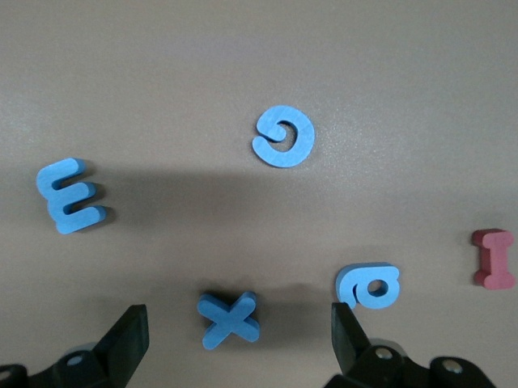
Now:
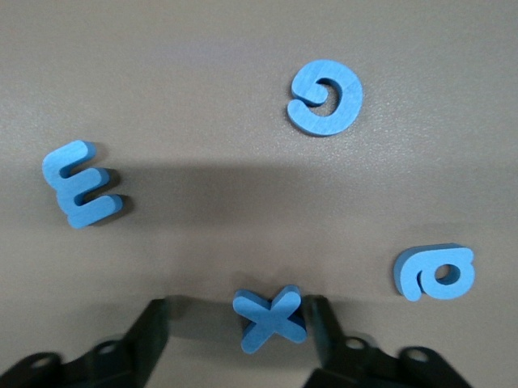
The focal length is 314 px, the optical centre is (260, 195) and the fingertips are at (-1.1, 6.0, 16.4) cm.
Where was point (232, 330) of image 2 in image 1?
[196, 328]
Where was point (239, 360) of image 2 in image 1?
[200, 355]
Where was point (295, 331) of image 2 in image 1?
[249, 331]
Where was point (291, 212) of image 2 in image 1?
[252, 230]
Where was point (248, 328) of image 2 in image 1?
[210, 327]
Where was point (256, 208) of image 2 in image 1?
[222, 223]
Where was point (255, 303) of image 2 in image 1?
[216, 307]
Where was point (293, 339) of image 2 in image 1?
[247, 338]
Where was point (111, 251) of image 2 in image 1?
[92, 255]
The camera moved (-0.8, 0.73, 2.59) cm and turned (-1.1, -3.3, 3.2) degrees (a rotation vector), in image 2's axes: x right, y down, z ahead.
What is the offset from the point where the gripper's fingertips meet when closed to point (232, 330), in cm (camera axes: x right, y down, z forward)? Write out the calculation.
Same point in image 1: (196, 328)
Lens distortion: small
Without the rotation = (196, 328) rotated by (1.1, 3.3, -3.2) degrees = (222, 323)
Parallax in x = 222 - 232 = -10 px
Pixels from centre = 222 - 260 = -38 px
Depth = (focal length * move right - pixels from centre * move ahead) / parallax = (314 * (-0.8) - (-38) * 2.59) / (-10) = (-251.2 - (-98.42)) / (-10) = -152.78 / (-10) = 15.3 cm
Right of the camera = (x - centre x) * depth / focal length = (232 - 260) * 15.3 / 314 = -1.4 cm
Down from the camera = (y - centre y) * depth / focal length = (330 - 195) * 15.3 / 314 = 6.6 cm
Offset = (right, down, depth) - fingertips = (-1.4, 6.6, 15.3) - (-1.1, 6.0, 16.4) = (-0.3, 0.6, -1.1) cm
Between the fingers? yes
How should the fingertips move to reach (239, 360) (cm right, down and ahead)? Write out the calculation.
Same point in image 1: (200, 355)
Lens distortion: small
Without the rotation = (200, 355) rotated by (1.1, 3.3, -3.2) degrees = (228, 349)
Parallax in x = 228 - 239 = -11 px
Pixels from centre = 228 - 260 = -32 px
Depth = (focal length * move right - pixels from centre * move ahead) / parallax = (314 * (-0.8) - (-32) * 2.59) / (-11) = (-251.2 - (-82.88)) / (-11) = -168.32 / (-11) = 15.3 cm
Right of the camera = (x - centre x) * depth / focal length = (239 - 260) * 15.3 / 314 = -1.0 cm
Down from the camera = (y - centre y) * depth / focal length = (360 - 195) * 15.3 / 314 = 8.0 cm
Offset = (right, down, depth) - fingertips = (-1.0, 8.0, 15.3) - (-1.1, 6.0, 16.4) = (0.1, 2.0, -1.1) cm
Between the fingers? no
